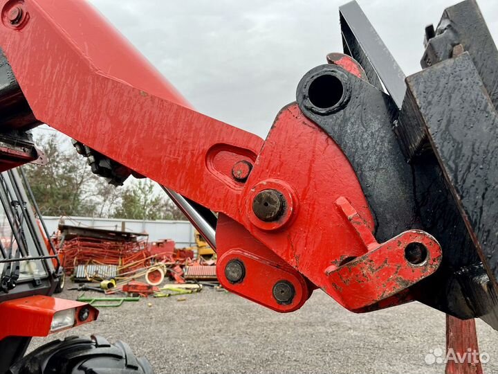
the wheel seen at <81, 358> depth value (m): 2.5
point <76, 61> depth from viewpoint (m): 2.0
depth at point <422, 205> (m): 1.9
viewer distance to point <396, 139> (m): 1.9
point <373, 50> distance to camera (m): 2.1
